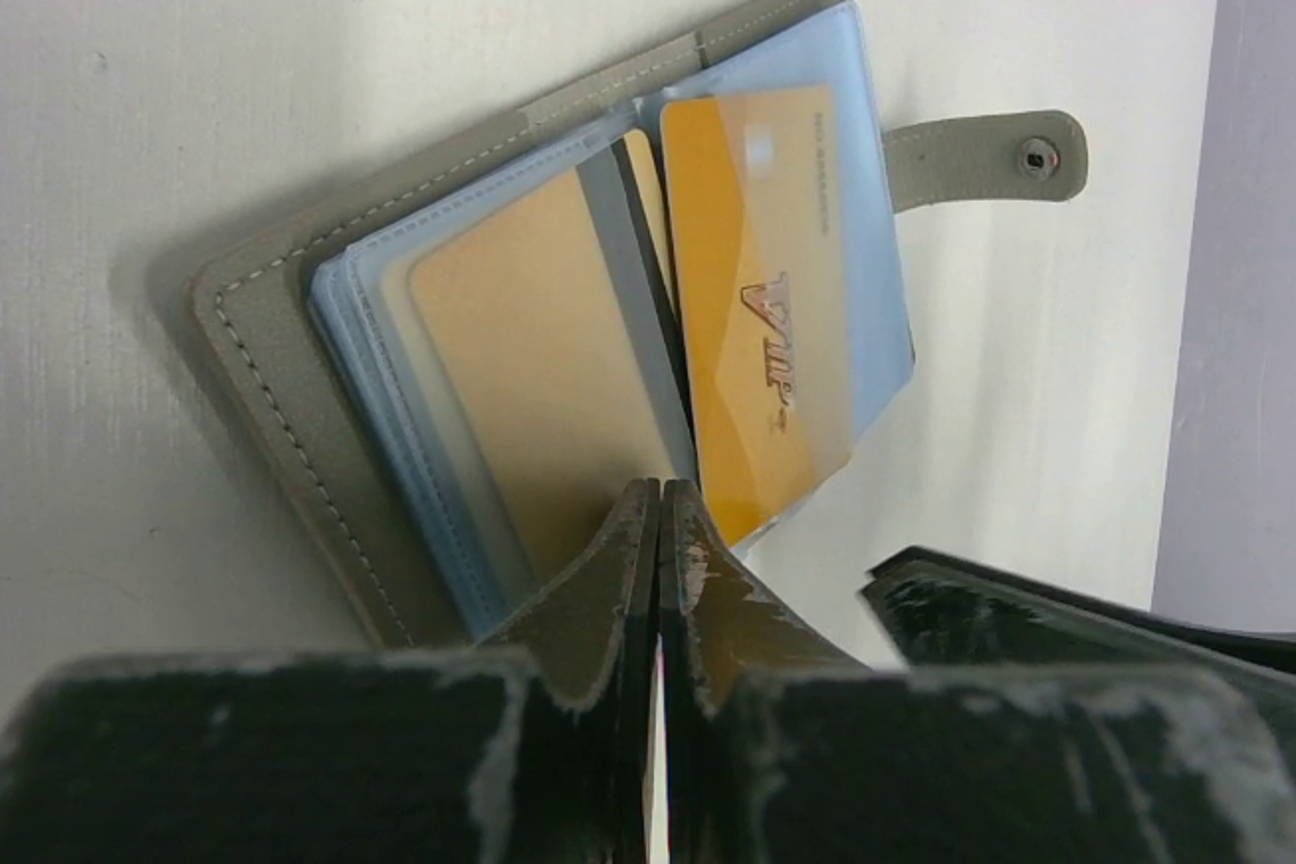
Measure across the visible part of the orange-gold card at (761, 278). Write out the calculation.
True size: about 8.4 cm
Edge pixels: (745, 95), (783, 509)
Size in the image = sqrt((783 - 745)^2 + (509 - 95)^2) = 416 px
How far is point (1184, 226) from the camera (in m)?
0.495
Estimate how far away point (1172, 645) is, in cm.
14.8
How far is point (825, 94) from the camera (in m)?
0.175
